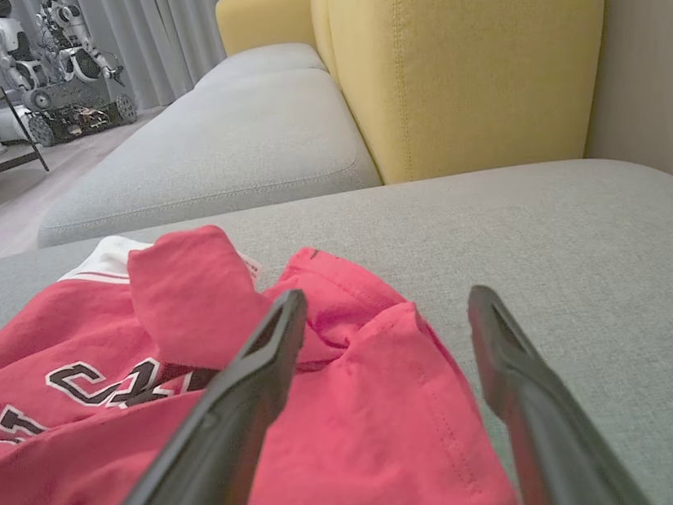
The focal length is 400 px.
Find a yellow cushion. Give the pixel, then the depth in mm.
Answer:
[462, 47], 502 mm

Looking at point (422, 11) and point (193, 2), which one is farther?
point (193, 2)

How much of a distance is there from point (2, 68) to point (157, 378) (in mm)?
4212

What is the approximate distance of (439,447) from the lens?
0.532 ft

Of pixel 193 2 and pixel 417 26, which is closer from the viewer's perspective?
pixel 417 26

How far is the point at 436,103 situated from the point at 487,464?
0.49m

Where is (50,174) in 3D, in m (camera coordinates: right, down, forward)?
(-1.519, -0.417, 2.309)

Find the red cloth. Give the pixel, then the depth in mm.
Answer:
(62, 334), 266 mm

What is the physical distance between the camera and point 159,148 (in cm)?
79.4

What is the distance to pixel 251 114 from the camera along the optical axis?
90.6 centimetres

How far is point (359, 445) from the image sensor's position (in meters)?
0.18

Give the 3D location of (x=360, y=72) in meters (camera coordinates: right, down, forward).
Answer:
(0.045, -0.326, 0.739)

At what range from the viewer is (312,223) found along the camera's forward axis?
1.276 ft

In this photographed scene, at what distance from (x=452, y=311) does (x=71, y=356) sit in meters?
0.23

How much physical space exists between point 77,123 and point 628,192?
347.5 centimetres

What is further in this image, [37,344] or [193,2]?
[193,2]

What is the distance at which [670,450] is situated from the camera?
6.23 inches

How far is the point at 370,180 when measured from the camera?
2.227 ft

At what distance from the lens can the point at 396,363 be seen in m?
0.18
